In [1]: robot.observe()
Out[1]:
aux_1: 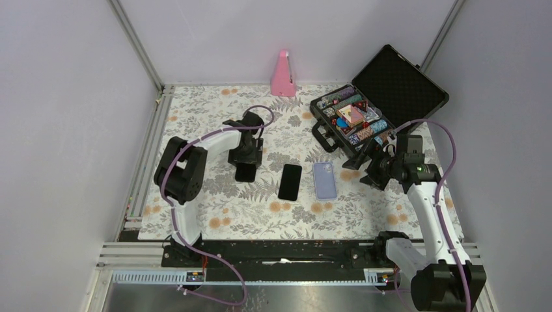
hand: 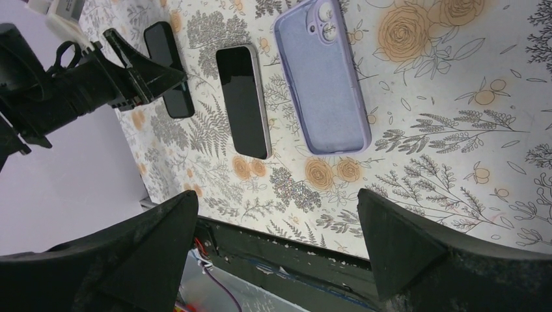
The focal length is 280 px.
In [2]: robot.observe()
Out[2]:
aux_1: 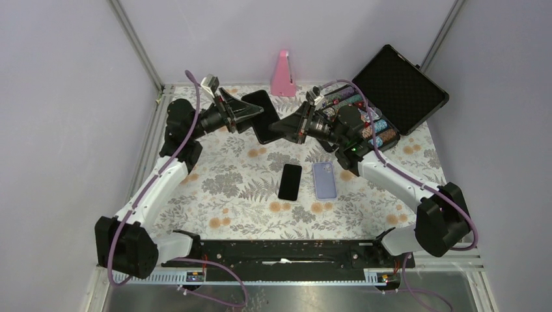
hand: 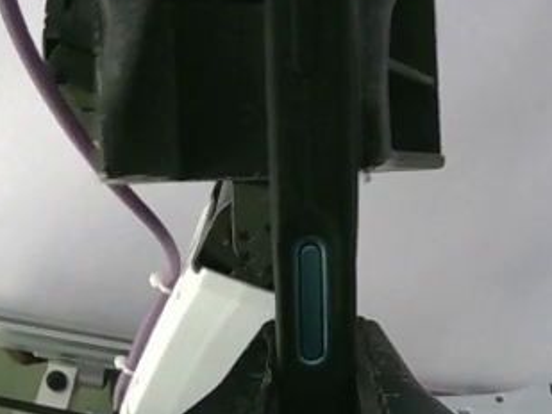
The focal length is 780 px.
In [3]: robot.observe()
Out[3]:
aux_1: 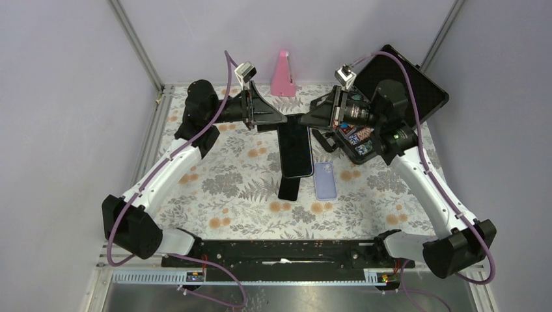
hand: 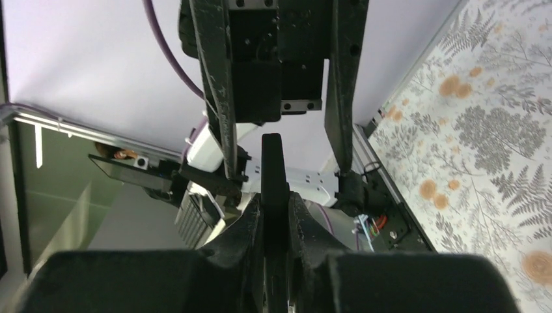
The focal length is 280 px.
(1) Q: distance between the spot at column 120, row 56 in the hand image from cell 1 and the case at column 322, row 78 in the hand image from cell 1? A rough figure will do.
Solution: roughly 27 cm
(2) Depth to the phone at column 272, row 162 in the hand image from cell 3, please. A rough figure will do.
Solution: The depth is 14 cm.
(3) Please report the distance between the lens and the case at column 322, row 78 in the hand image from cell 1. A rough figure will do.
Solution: Around 28 cm.
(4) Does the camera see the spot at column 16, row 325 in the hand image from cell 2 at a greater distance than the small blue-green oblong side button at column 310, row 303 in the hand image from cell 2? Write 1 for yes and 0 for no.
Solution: 1
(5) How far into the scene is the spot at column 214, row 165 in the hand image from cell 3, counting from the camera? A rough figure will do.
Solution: It's about 50 cm away.
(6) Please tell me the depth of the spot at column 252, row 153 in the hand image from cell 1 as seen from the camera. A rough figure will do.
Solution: Roughly 39 cm.
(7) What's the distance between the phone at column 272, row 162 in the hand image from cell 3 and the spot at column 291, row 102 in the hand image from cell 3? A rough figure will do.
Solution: 11 cm
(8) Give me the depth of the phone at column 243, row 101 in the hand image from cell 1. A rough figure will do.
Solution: 37 cm from the camera.
